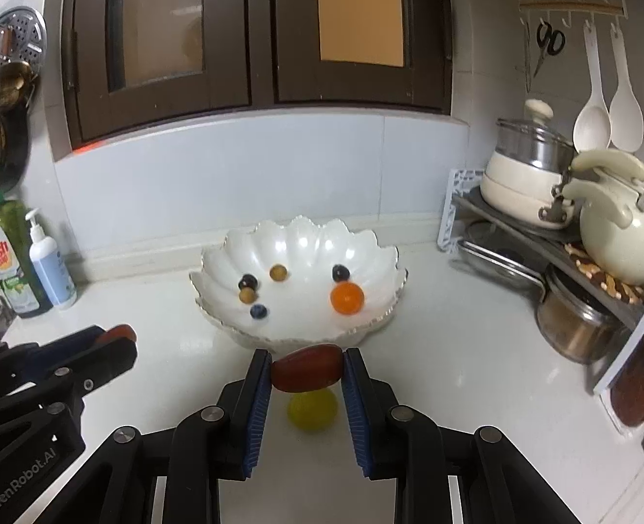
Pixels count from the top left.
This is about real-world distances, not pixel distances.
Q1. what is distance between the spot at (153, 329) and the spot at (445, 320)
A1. 16.6in

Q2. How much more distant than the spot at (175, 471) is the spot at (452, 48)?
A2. 16.0in

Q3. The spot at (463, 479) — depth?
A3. 2.3in

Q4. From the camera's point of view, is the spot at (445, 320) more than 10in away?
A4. yes

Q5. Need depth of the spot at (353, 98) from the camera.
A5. 19.6in

